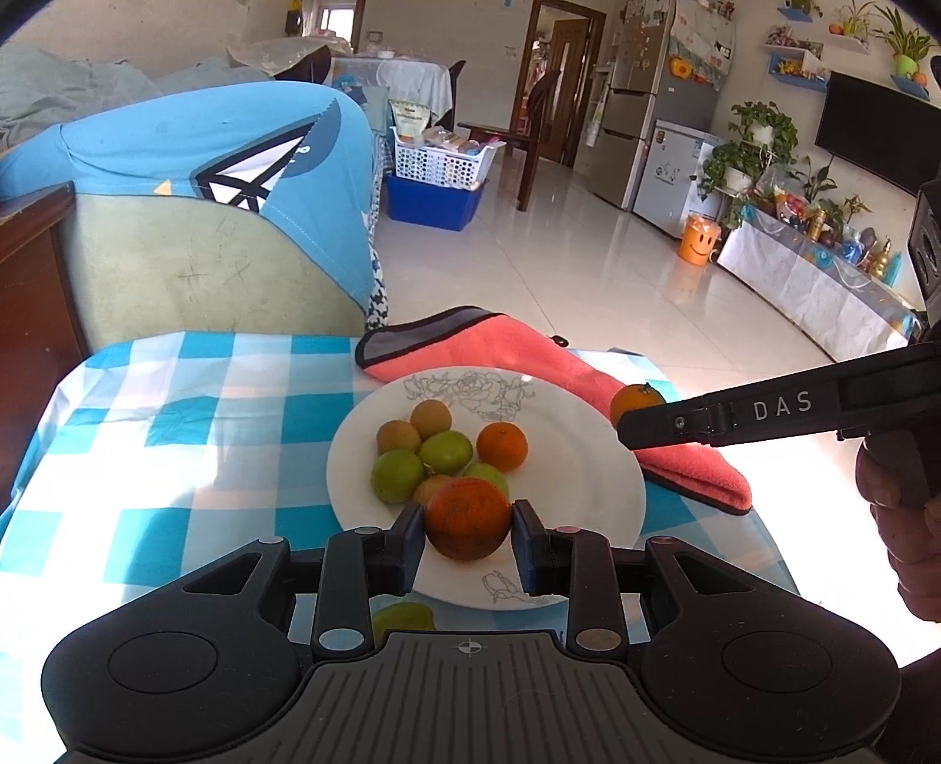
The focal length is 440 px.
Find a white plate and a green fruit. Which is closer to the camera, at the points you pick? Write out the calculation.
White plate: at (580, 478), depth ≈ 28.7 cm
Green fruit: at (397, 476), depth ≈ 24.4 cm
Compare the depths: 24.4 < 28.7
Closer to the camera: green fruit
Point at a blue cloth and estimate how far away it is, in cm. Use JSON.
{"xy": [204, 144], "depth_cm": 26.2}
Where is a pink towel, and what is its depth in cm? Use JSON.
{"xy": [459, 335], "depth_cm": 38.0}
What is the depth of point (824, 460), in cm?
95.0
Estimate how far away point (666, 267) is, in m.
1.911
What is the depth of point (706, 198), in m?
2.166
